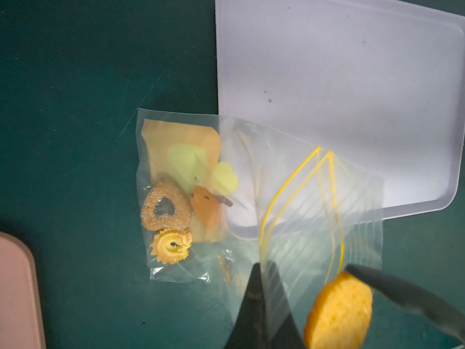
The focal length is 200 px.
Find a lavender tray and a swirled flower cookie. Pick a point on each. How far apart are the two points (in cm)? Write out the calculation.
Lavender tray: at (352, 67), depth ≈ 25.7 cm
Swirled flower cookie: at (171, 247), depth ≈ 20.1 cm
Gap across the image ≈ 28.1 cm
Depth gap = 25.7 − 20.1 = 5.6 cm
Distance = √(gap across the image² + depth gap²) = √(28.1² + 5.6²) = 28.7 cm
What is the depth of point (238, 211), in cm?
22.9
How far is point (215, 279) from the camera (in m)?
0.241
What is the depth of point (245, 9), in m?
0.211
